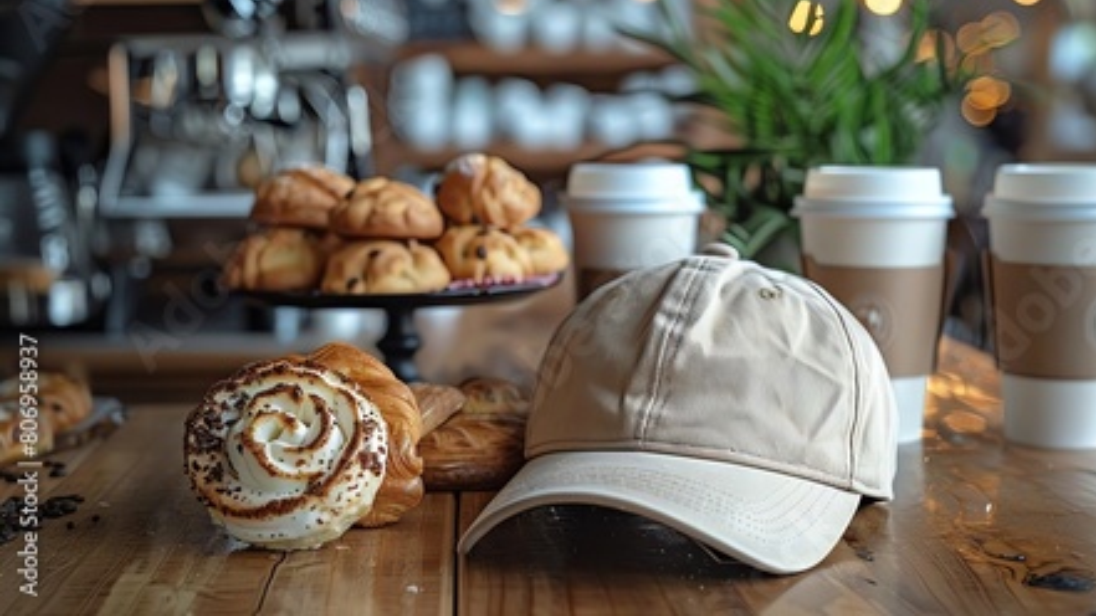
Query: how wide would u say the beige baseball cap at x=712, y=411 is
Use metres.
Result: Around 0.18 m across.
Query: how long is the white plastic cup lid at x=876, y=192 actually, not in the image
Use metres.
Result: I make the white plastic cup lid at x=876, y=192 about 0.09 m.
